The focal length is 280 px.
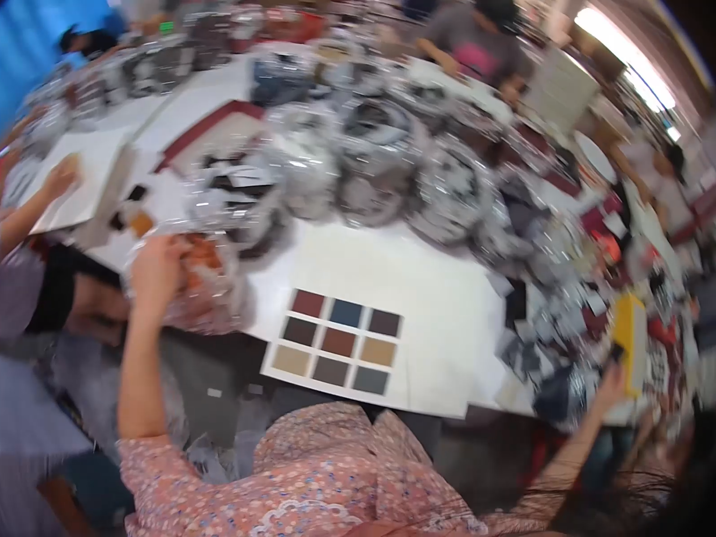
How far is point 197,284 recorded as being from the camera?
376 mm

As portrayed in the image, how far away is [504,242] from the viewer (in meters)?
0.538

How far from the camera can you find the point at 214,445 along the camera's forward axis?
94.4 cm

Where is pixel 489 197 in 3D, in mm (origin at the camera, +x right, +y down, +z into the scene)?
(283, -150, 529)

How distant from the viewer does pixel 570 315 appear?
47.0 centimetres

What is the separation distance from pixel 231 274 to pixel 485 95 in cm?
109.8

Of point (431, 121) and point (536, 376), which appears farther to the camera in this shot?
point (431, 121)

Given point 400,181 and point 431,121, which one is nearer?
point 400,181

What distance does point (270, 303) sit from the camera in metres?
0.536

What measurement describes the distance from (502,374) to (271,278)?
55.9 centimetres

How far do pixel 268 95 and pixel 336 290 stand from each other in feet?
1.918

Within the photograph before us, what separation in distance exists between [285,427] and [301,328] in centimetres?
20.7

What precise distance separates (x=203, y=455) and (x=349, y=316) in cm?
106.0

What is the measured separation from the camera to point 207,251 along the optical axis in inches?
16.35

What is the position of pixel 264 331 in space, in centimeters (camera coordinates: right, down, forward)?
(-18.3, 12.4, 51.2)

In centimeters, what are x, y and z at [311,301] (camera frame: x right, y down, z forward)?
(-9.4, 6.8, 55.0)

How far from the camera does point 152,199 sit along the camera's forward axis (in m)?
0.595

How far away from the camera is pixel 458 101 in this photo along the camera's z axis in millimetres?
690

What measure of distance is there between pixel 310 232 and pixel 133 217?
49.8 centimetres

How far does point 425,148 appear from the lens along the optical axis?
1.699ft
